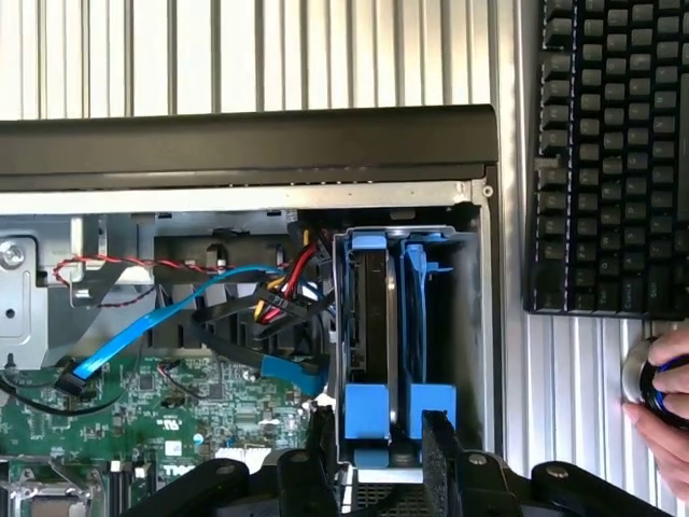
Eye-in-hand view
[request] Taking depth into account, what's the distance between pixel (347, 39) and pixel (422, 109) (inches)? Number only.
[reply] 8.5
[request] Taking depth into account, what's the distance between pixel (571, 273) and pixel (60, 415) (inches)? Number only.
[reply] 16.1
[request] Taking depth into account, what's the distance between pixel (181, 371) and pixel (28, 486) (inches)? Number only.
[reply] 6.1
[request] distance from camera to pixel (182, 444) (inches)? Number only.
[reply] 13.6
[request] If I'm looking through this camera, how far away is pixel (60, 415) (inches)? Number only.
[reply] 12.8
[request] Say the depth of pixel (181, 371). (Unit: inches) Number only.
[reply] 13.7
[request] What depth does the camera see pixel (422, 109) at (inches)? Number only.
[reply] 7.7
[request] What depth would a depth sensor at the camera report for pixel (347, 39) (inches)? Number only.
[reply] 14.5
